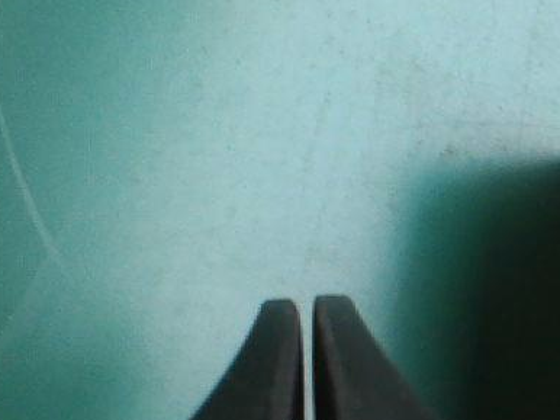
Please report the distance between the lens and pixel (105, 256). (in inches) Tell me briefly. Relative to the camera, pixel (105, 256) sits at a depth of 8.8 in.
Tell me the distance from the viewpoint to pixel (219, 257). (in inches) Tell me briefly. The depth of pixel (219, 257) is 9.2 in.
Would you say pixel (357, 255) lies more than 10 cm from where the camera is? Yes.
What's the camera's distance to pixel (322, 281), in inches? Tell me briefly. From the lens, pixel (322, 281) is about 9.6 in away.
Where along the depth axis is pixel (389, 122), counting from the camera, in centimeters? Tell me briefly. The z-distance from the camera to pixel (389, 122) is 26.5 cm.
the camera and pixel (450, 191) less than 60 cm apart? Yes.
